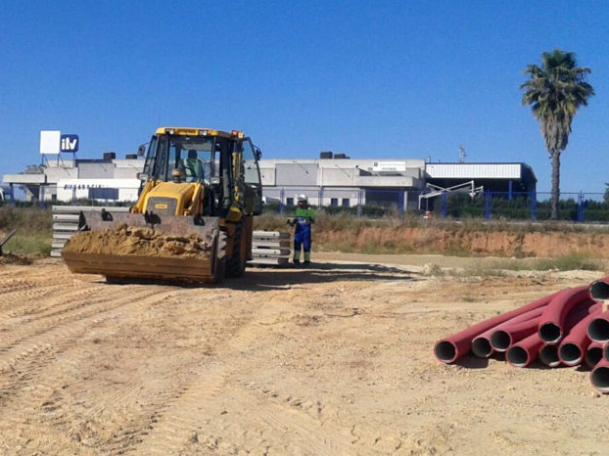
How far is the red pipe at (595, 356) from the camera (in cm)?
637.5
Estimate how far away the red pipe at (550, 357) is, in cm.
671.5
